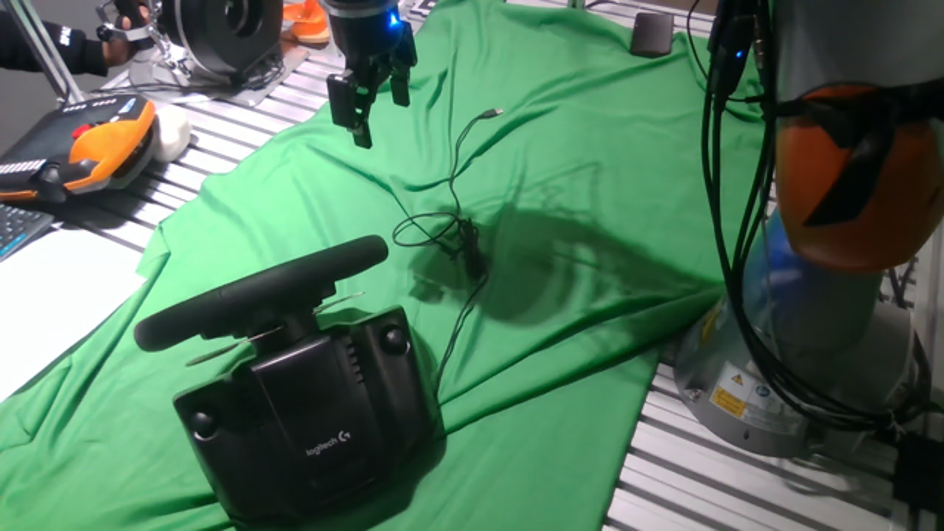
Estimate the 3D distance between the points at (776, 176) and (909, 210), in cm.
9.1
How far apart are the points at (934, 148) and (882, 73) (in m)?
0.065
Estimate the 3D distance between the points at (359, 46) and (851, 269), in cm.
51.5
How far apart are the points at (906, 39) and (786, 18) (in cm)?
7.7
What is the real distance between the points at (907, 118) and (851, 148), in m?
0.037
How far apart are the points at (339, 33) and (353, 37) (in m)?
0.017
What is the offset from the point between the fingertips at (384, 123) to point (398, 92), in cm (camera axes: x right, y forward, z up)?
1.7, 1.2, 4.1
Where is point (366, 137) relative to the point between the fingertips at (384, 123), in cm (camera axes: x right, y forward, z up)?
-1.5, -4.3, -2.6
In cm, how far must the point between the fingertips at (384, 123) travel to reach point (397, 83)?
5.3
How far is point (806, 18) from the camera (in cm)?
47.0
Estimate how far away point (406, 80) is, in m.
0.839
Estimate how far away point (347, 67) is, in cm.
74.5
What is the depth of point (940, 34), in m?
0.442
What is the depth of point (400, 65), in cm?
80.0
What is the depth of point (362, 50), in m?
0.726
